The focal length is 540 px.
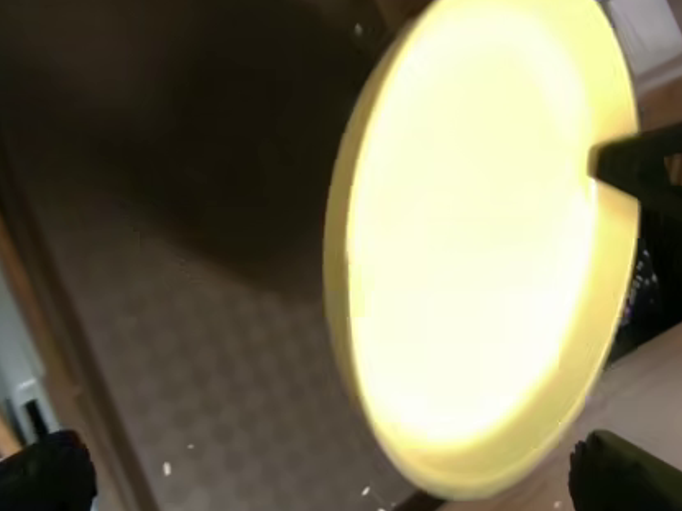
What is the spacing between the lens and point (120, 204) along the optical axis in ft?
1.000

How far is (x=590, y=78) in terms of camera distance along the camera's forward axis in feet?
0.785

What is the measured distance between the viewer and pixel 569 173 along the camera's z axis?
25.6cm

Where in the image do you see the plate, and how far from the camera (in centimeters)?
[487, 253], 23.0 centimeters

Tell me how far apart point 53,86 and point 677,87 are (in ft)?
2.347

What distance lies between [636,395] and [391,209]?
458mm

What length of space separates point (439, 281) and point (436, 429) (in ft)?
0.192

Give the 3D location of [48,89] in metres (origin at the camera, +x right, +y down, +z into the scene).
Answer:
(-0.165, -0.094, 0.298)

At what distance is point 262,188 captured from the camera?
14.04 inches

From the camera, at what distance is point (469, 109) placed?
213mm

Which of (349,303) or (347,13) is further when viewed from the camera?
(347,13)

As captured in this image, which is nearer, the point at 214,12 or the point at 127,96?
the point at 127,96

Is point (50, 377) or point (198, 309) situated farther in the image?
point (198, 309)

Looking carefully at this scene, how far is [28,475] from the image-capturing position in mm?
77

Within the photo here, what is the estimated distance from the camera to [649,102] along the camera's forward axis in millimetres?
642

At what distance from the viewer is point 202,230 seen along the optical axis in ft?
1.076

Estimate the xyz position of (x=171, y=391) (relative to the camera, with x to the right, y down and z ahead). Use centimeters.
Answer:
(-9.6, 7.7, 29.6)
